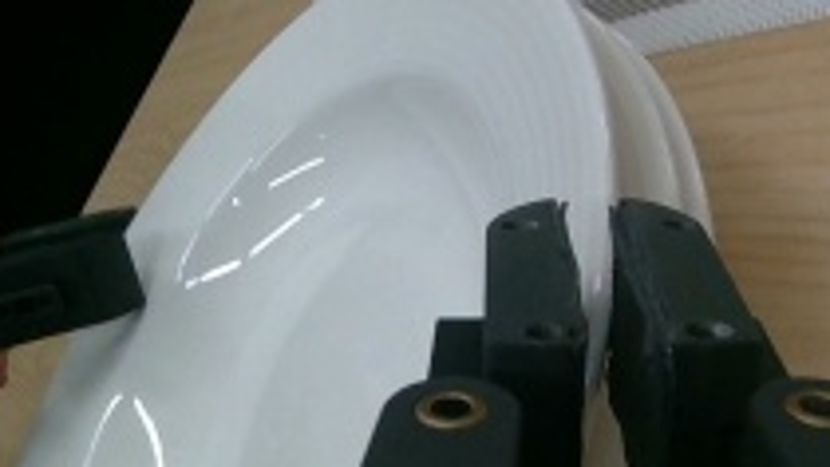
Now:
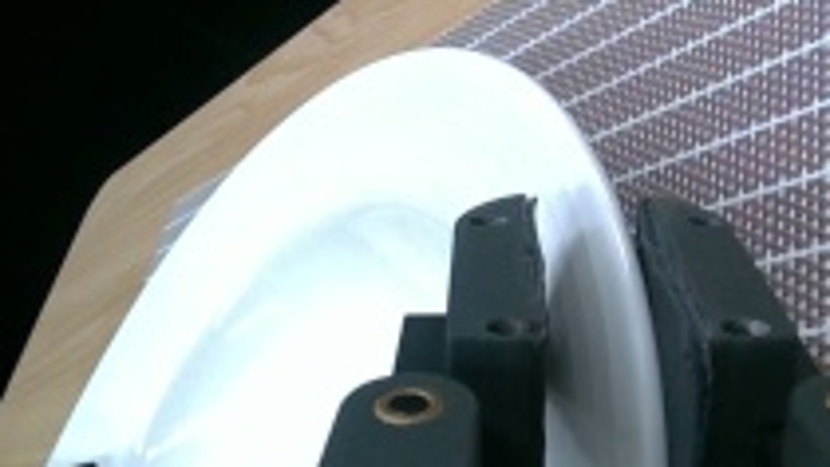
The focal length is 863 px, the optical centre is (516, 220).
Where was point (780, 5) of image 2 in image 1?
out of view
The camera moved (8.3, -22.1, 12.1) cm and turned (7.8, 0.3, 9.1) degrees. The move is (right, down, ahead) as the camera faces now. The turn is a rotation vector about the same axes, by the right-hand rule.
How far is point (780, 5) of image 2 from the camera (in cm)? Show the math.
Match in image 1: out of view, so can't triangulate
Estimated depth ≈ 15.3 cm
